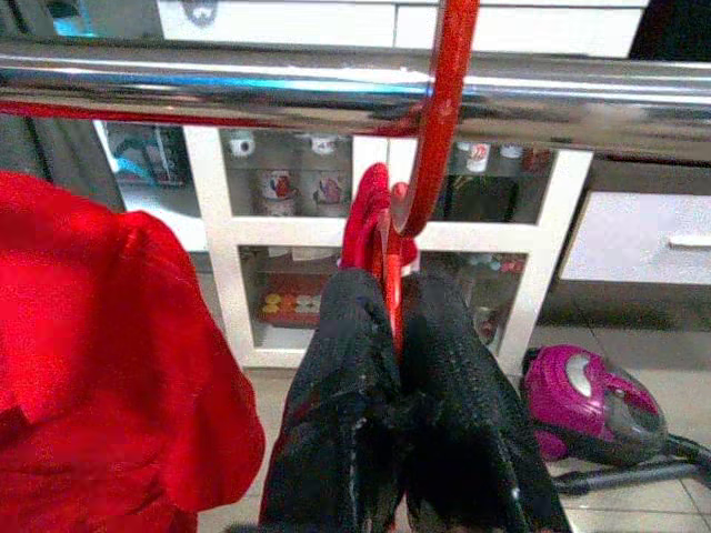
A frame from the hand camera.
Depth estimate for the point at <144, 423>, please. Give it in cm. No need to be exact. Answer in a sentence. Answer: That's 36 centimeters.
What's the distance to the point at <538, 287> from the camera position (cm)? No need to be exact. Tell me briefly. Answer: About 88 centimeters from the camera.
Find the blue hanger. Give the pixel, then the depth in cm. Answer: I can't spot any blue hanger.
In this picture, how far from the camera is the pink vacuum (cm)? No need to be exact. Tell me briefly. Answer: Somewhere near 85 centimeters.
